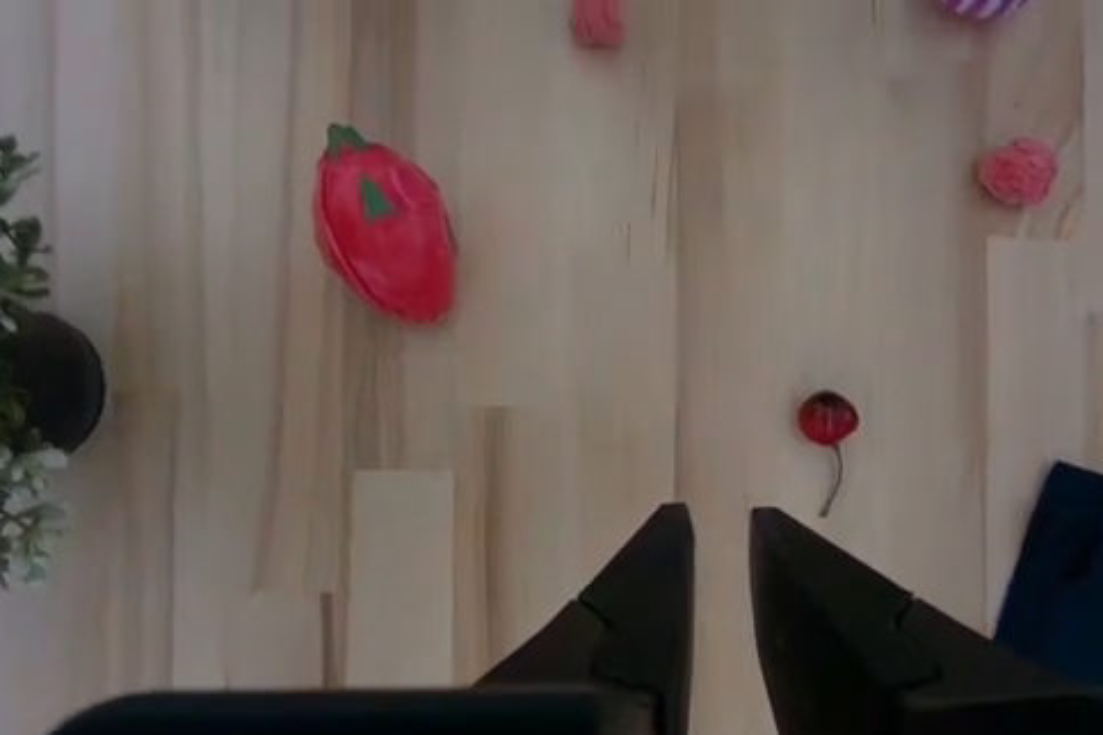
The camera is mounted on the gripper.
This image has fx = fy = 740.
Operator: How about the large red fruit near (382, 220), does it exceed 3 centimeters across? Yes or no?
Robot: yes
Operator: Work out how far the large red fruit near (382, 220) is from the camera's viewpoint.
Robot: about 26.5 centimeters
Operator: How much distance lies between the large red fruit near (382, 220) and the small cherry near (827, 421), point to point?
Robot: about 18.8 centimeters
